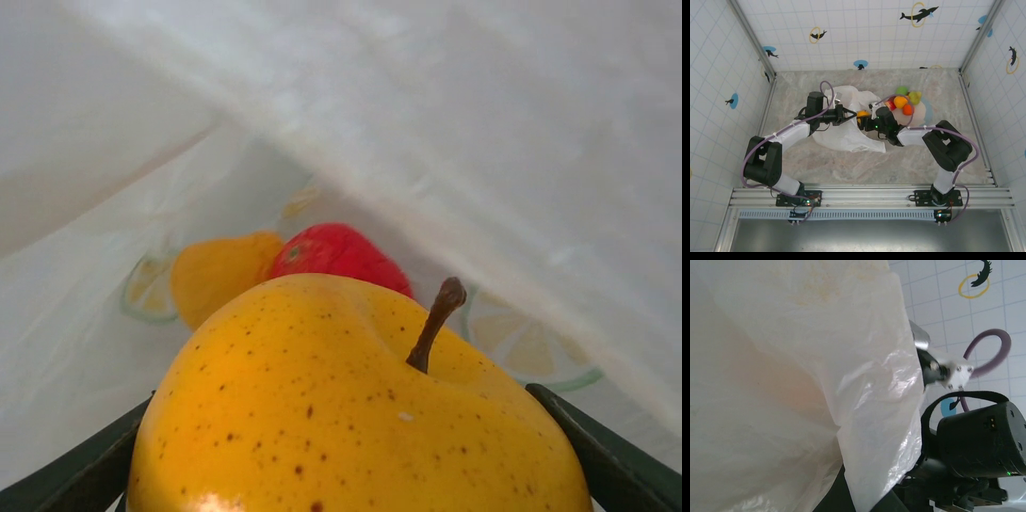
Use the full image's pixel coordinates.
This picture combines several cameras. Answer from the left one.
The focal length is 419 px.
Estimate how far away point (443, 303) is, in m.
0.077
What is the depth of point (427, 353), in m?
0.077
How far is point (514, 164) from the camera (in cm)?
21.5
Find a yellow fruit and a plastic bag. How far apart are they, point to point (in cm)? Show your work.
Yellow fruit: at (357, 416), depth ~ 5.9 cm
Plastic bag: at (479, 118), depth ~ 24.5 cm
Offset across the image ~ 13.0 cm
Depth offset = 24.5 - 5.9 = 18.6 cm
Distance = sqrt(offset across the image**2 + depth offset**2) = sqrt(13.0**2 + 18.6**2) = 22.7 cm
